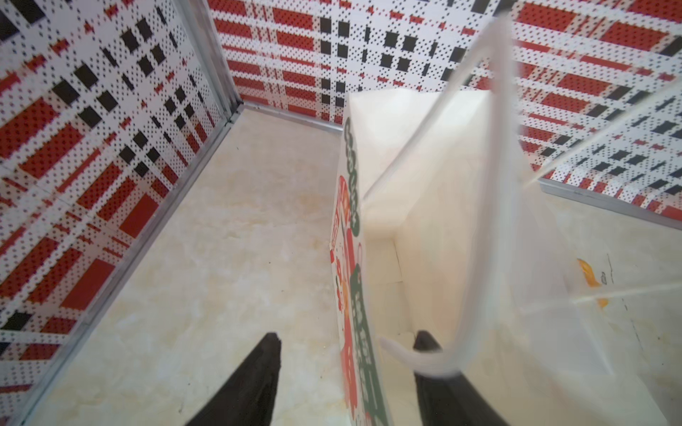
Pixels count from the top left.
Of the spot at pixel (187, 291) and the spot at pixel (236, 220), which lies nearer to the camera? The spot at pixel (187, 291).
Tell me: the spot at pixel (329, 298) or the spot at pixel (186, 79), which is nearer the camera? The spot at pixel (329, 298).
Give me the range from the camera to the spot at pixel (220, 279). 14.0 inches.
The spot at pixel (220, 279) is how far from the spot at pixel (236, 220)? 3.6 inches.
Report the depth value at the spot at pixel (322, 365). 12.5 inches.
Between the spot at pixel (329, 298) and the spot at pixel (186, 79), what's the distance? 17.5 inches.
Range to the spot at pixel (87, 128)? 12.2 inches.
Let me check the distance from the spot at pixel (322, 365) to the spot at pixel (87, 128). 16.6 inches.
